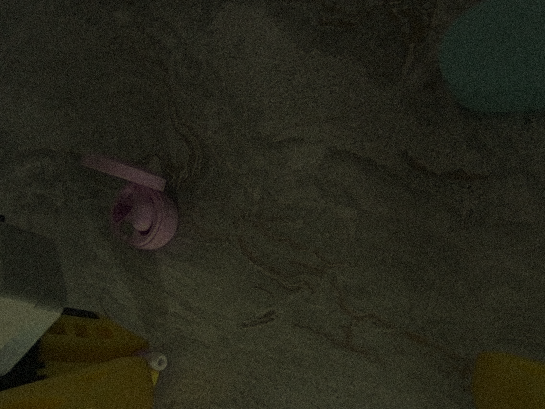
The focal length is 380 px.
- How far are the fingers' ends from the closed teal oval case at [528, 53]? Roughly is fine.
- 13 centimetres
